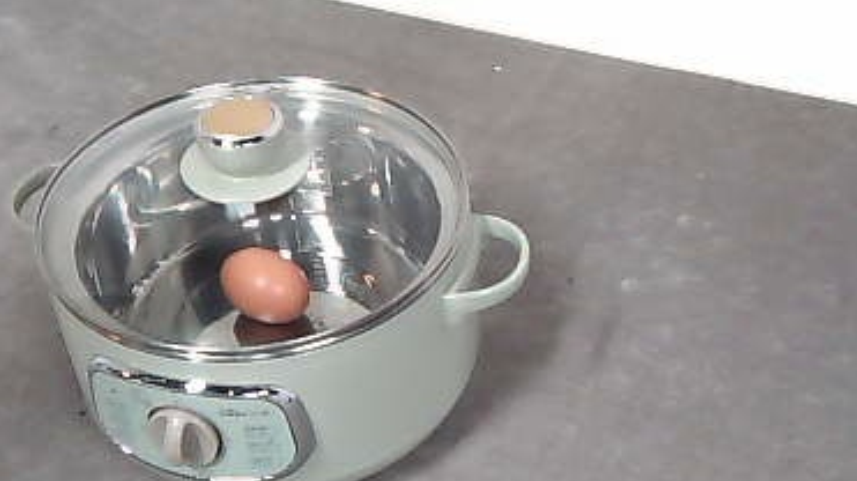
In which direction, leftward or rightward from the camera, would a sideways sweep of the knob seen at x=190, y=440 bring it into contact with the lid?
Rightward.

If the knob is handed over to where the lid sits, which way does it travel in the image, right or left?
Right.

